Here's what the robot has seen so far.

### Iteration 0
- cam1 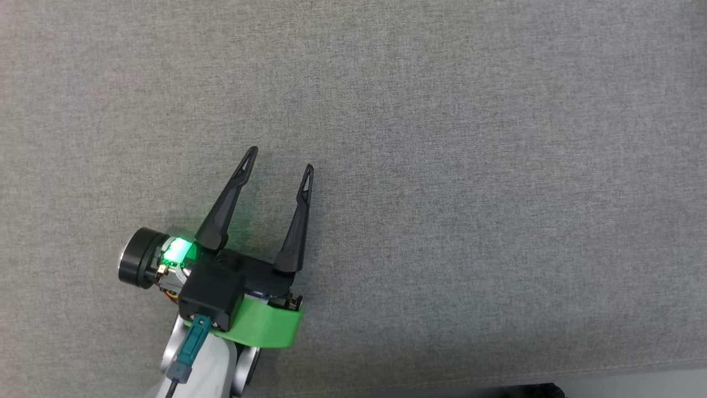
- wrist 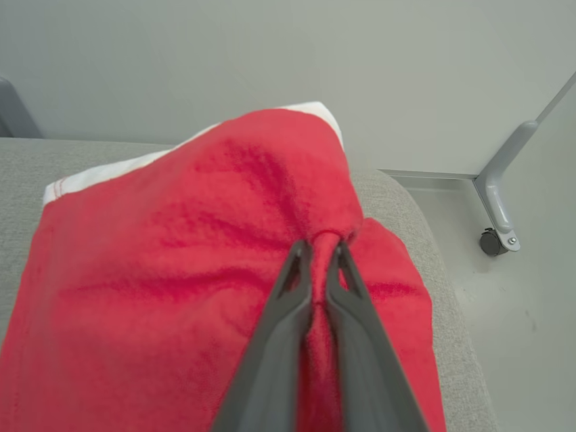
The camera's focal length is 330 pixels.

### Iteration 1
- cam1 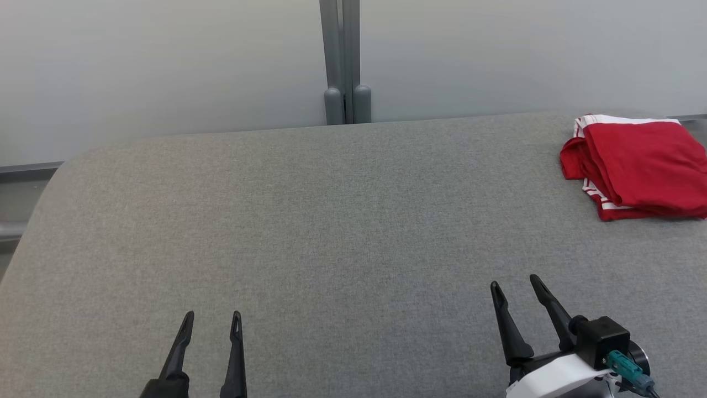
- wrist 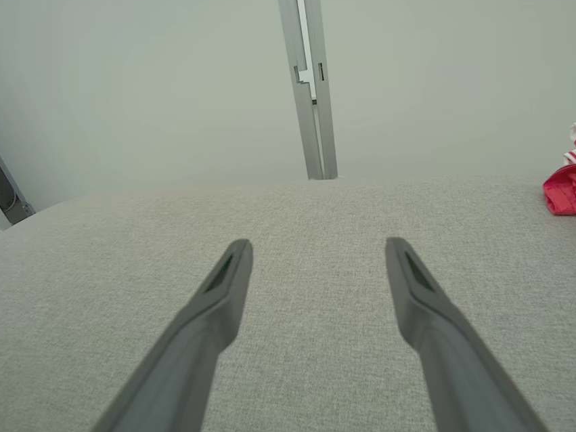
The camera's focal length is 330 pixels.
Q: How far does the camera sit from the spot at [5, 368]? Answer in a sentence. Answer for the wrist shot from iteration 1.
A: The camera is 283 millimeters from the spot at [5, 368].
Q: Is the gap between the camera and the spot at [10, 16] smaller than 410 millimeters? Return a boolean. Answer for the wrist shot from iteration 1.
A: False
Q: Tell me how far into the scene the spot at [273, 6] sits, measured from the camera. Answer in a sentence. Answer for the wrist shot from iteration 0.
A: The depth is 467 millimeters.
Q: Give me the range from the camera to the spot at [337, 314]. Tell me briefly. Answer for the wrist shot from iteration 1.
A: Somewhere near 254 millimeters.
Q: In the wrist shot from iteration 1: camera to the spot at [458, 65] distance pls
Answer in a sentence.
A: I'd estimate 643 millimeters.
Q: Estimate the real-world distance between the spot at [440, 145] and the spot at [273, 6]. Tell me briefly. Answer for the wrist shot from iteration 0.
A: 449 millimeters
